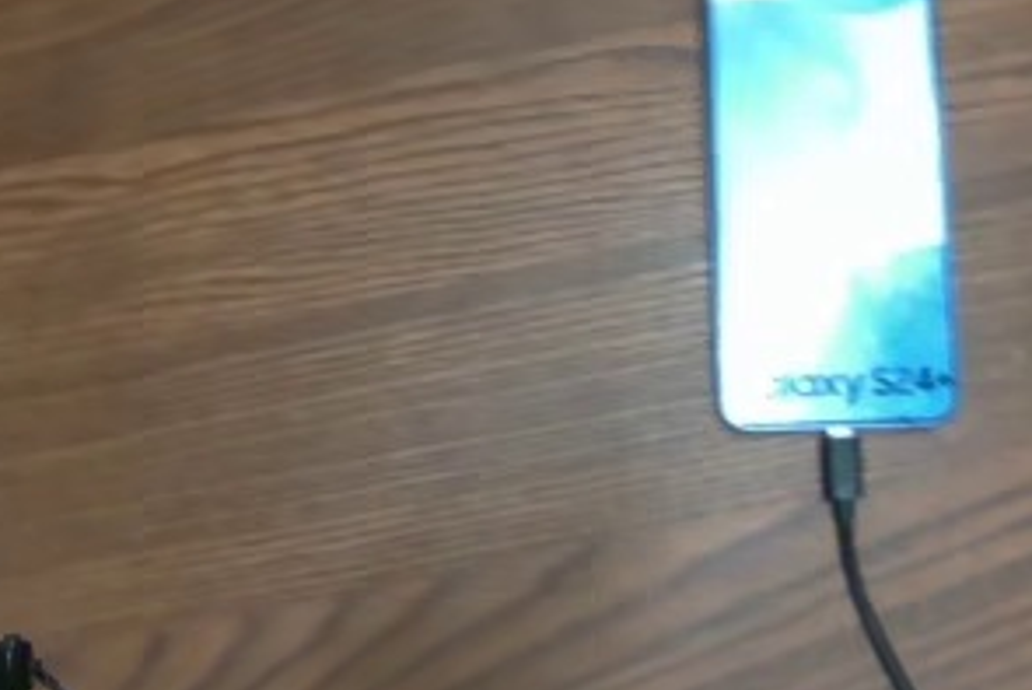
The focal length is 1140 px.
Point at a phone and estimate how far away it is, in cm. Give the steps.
Location: (827, 166)
Edge pixels: (710, 193), (947, 185)
Span in pixels = sqrt((947 - 710)**2 + (193 - 185)**2) = 237 px
Actual span ~ 7.7 cm
Depth = focal length * actual span / span in pixels = 1140 * 7.7 / 237 = 37.0 cm
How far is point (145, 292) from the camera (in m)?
0.378
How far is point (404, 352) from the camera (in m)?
0.373
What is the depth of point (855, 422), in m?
0.358
